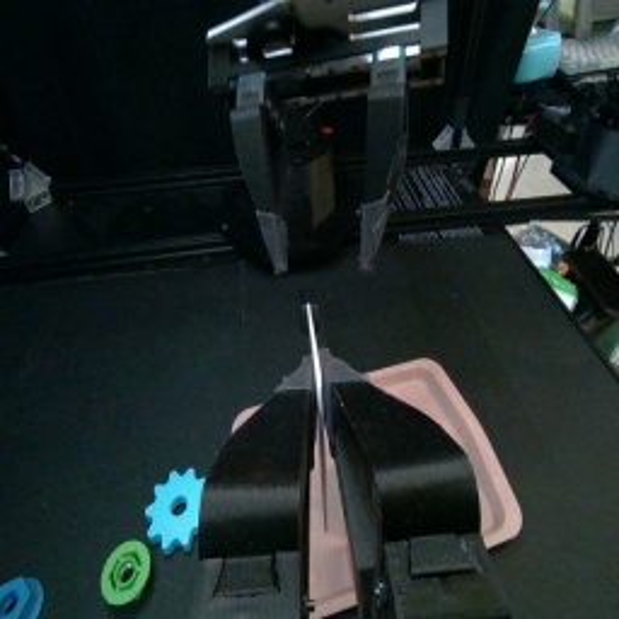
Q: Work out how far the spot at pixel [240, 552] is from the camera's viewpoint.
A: approx. 0.070 metres
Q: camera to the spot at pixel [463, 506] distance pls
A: approx. 0.071 metres
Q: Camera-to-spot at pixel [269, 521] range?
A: approx. 0.070 metres
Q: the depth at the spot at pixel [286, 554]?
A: approx. 0.070 metres
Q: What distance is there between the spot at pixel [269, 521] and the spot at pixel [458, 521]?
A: approx. 0.036 metres
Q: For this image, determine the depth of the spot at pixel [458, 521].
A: approx. 0.071 metres
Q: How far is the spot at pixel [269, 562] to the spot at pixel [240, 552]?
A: approx. 0.006 metres
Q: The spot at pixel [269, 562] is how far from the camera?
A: approx. 0.070 metres
